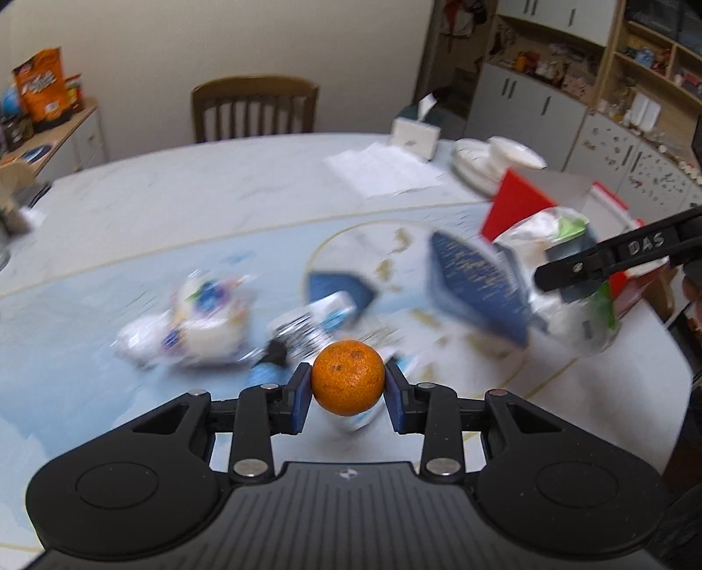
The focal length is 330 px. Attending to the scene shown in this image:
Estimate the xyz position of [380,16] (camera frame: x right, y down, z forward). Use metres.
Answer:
(0.125, -1.068, 0.933)

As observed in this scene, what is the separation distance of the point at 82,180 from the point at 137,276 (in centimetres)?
33.2

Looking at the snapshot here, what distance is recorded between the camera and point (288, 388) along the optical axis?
11.5 cm

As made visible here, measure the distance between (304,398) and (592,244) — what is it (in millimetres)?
202

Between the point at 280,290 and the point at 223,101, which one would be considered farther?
the point at 223,101

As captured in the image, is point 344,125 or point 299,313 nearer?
point 299,313

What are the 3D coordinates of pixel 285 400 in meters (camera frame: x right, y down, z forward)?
(-0.022, 0.038, 0.110)

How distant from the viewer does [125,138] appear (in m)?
0.887

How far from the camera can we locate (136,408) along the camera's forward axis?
0.199 metres

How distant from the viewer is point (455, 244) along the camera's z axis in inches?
15.80

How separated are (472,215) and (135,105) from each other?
44.25 inches

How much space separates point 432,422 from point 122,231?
1.345 ft

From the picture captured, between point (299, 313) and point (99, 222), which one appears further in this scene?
point (99, 222)

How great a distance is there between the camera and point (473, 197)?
51.0 cm

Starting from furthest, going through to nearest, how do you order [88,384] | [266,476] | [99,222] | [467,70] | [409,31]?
1. [467,70]
2. [409,31]
3. [99,222]
4. [88,384]
5. [266,476]

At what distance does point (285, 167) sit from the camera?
48.6cm

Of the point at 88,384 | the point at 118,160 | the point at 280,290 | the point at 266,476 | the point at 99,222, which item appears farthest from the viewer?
the point at 118,160

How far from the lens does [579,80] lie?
4.793ft

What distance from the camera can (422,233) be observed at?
0.407m

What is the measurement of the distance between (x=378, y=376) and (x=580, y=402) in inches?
10.12

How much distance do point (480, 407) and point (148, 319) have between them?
241 mm

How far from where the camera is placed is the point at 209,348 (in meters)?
0.212

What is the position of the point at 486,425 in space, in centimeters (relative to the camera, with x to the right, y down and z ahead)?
(4.3, 4.1, 8.9)
